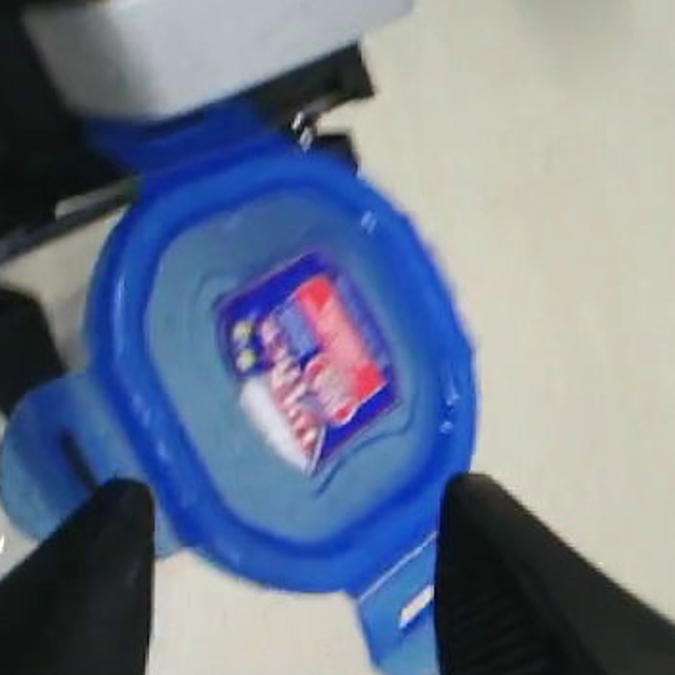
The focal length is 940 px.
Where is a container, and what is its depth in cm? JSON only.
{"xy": [276, 377], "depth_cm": 17.6}
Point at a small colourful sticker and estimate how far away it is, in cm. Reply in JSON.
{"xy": [301, 339], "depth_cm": 18.0}
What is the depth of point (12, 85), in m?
0.20
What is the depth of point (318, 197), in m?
0.19
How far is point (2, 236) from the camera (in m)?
0.23
